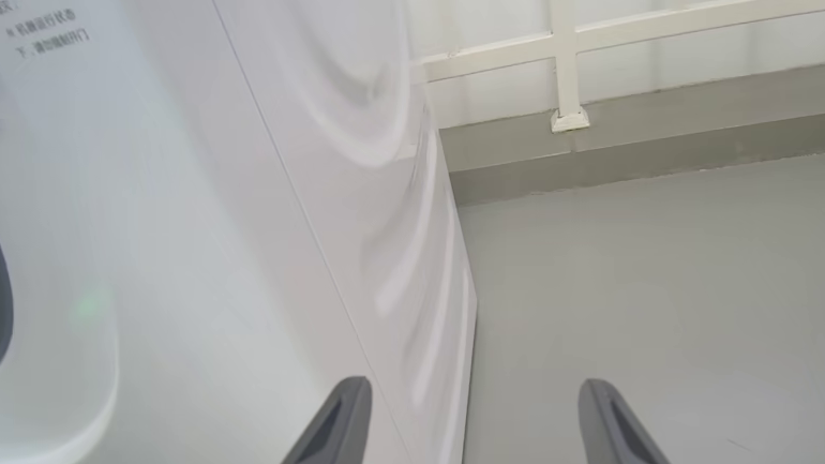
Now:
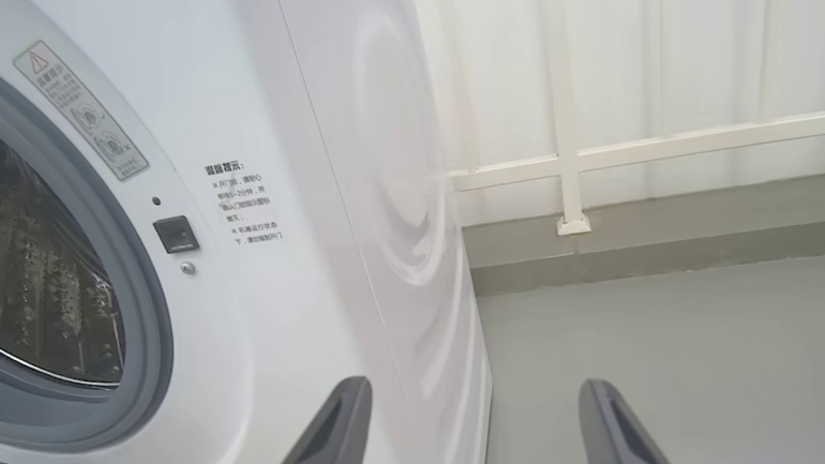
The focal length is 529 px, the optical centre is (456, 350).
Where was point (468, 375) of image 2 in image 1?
[445, 292]
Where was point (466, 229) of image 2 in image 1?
[445, 130]
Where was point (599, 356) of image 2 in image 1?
[597, 269]
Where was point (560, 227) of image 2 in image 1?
[555, 123]
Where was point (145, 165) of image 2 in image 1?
out of view
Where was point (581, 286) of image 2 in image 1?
[577, 192]
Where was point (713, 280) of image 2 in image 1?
[727, 181]
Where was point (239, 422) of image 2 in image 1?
[108, 355]
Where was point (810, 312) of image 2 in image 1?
out of view
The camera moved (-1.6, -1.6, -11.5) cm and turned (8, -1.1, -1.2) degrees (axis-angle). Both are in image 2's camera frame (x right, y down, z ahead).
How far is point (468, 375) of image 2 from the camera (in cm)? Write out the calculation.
Match in image 1: (445, 292)
Lens distortion: small
Without the rotation = (445, 292) rotated by (-8, 1.1, 1.2) degrees = (456, 366)
Shift in x = 456 - 468 = -12 px
Pixels from centre = 456 - 456 = 0 px
Depth = (focal length × move right - pixels from centre × move ahead) / shift = (529 × (-1.6) - 0 × (-11.5)) / (-12) = (-846.4 - 0) / (-12) = -846.4 / (-12) = 70.5 cm
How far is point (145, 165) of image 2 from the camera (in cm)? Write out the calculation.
Match in image 1: out of view, so can't triangulate
Depth by eye ≈ 30.4 cm
